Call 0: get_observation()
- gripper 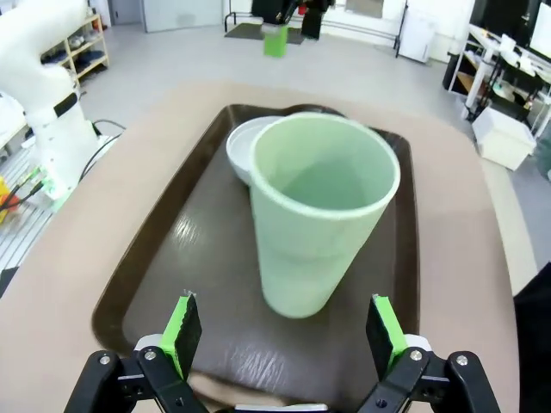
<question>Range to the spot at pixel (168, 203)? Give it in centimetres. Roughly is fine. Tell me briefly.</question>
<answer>About 34 centimeters from the camera.</answer>
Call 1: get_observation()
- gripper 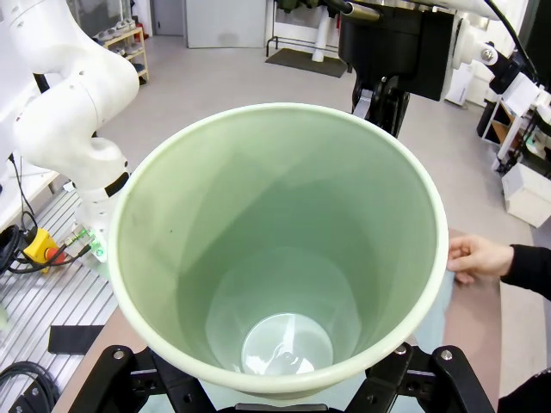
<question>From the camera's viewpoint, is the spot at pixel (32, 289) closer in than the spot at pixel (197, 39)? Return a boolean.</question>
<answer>true</answer>
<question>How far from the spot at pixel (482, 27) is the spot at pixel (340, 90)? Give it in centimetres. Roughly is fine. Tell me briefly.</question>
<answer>Estimated: 183 centimeters.</answer>
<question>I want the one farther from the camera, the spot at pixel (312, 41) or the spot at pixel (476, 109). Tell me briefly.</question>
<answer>the spot at pixel (312, 41)</answer>
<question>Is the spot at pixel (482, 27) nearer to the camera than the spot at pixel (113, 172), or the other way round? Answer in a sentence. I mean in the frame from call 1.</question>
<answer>The spot at pixel (113, 172) is the nearer one.</answer>
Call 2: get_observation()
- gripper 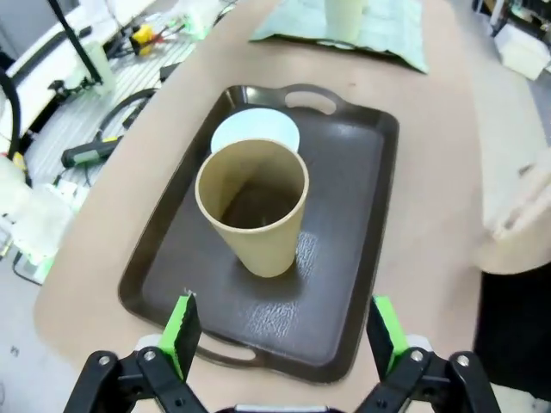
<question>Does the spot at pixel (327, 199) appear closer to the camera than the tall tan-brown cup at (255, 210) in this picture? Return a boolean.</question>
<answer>false</answer>
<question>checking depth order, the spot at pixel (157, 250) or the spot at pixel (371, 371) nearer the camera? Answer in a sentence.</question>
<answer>That would be the spot at pixel (371, 371).</answer>
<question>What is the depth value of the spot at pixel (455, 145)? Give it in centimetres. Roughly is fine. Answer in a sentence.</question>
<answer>The camera is 44 centimeters from the spot at pixel (455, 145).</answer>
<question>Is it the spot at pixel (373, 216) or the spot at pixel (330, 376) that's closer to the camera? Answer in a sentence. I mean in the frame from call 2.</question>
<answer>The spot at pixel (330, 376) is the nearer one.</answer>
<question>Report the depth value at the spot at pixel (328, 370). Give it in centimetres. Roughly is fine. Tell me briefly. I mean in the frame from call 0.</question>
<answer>Roughly 25 centimeters from the viewpoint.</answer>
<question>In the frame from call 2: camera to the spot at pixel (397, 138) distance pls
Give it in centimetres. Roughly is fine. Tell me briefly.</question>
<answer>Maybe 42 centimeters.</answer>
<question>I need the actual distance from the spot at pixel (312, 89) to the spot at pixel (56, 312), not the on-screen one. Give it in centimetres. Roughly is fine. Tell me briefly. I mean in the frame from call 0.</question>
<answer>~235 centimeters</answer>
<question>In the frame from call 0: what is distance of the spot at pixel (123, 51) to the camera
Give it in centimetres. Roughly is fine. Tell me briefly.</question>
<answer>Somewhere near 292 centimeters.</answer>
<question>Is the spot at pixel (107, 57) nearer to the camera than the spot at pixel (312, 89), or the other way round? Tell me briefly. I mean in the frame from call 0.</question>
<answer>The spot at pixel (312, 89), I think.</answer>
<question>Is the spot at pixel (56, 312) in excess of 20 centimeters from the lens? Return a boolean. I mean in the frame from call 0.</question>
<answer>true</answer>
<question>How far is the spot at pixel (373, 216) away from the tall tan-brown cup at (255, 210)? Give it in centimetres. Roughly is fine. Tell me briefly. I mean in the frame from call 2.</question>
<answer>Roughly 15 centimeters.</answer>
